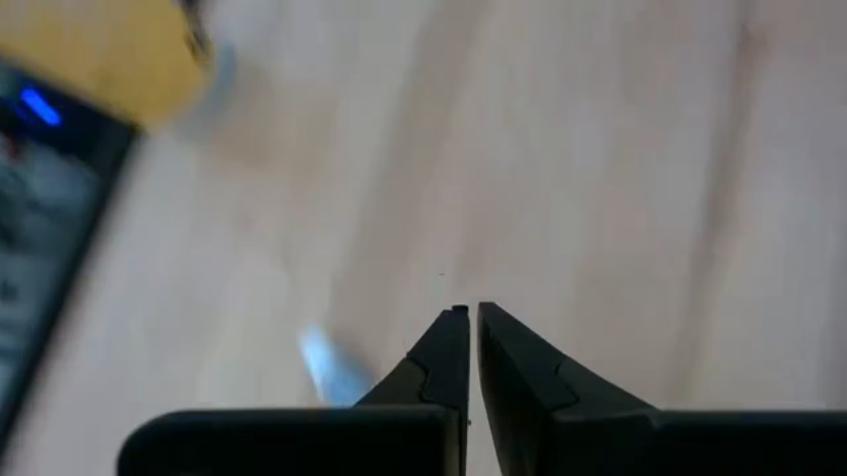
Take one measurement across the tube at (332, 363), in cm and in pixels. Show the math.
True size ≈ 2.9 cm
Edges: (313, 383), (346, 350)
Size in the image = √((346 − 313)² + (383 − 350)²) = 47 px
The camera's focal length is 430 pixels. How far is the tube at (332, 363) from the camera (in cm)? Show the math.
Depth = focal length × true size ÷ size in the image = 430 × 2.9 ÷ 47 = 26.5 cm
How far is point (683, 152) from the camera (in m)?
0.194
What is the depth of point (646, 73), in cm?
21.2
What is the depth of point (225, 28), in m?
0.418
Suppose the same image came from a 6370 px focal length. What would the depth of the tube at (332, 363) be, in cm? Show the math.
Depth = focal length × true size ÷ size in the image = 6370 × 2.9 ÷ 47 = 393.0 cm
